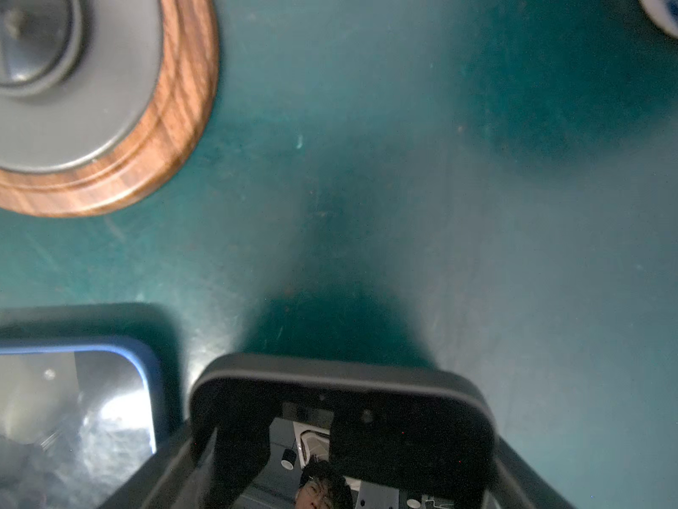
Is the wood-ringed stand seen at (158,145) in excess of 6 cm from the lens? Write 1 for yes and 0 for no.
1

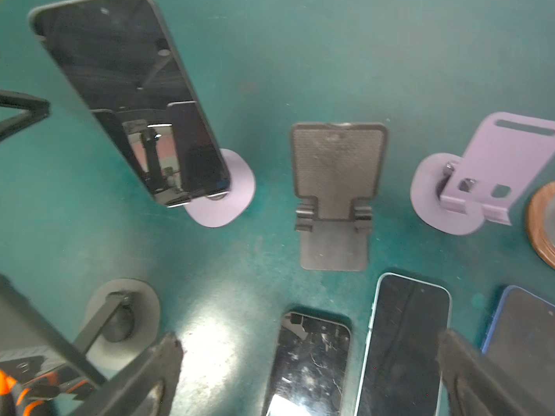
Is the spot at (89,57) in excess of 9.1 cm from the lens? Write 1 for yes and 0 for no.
1

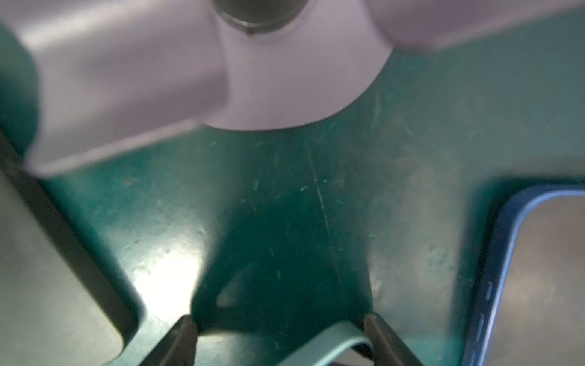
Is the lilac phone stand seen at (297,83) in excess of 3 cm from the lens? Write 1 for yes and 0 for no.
1

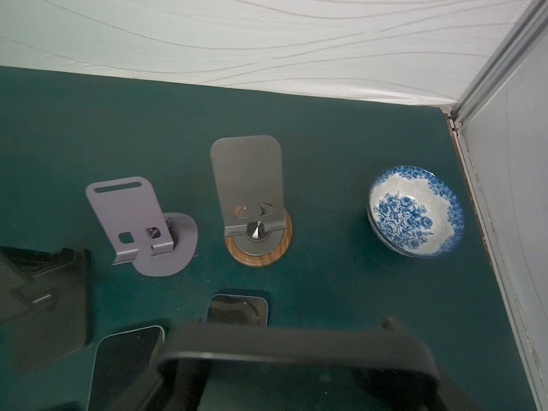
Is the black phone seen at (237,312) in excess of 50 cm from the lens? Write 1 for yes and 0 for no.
0

